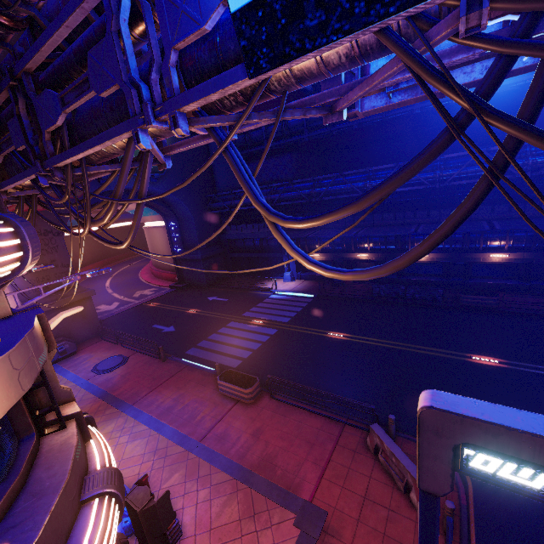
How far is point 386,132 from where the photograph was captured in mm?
32406

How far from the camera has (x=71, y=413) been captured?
5.61 metres

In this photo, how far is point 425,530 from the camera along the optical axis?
9.39ft

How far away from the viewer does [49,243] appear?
67.1 ft

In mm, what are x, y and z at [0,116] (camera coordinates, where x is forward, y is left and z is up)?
(8898, 8885, 5075)

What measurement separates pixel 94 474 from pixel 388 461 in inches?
336

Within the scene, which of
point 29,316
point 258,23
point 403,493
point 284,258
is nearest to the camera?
point 258,23

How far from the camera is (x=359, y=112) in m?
5.24

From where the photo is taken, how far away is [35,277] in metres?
19.8

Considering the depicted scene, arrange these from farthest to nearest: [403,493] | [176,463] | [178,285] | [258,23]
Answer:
[178,285] > [176,463] > [403,493] > [258,23]

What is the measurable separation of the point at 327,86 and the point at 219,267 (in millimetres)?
31262

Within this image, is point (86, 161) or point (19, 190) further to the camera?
point (19, 190)

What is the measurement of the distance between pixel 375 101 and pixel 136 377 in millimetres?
17785

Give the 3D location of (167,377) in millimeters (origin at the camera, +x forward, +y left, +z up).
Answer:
(15859, 6121, -6170)

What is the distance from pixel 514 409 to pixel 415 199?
25.0 meters

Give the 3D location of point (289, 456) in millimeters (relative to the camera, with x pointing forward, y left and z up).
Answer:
(10078, -646, -6818)

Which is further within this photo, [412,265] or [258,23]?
[412,265]

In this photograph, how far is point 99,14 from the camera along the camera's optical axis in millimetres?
6086

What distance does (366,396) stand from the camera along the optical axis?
12695 millimetres

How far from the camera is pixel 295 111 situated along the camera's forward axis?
15.6 ft

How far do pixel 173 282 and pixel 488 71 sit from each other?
38.0 metres

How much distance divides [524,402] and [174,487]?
14117 millimetres
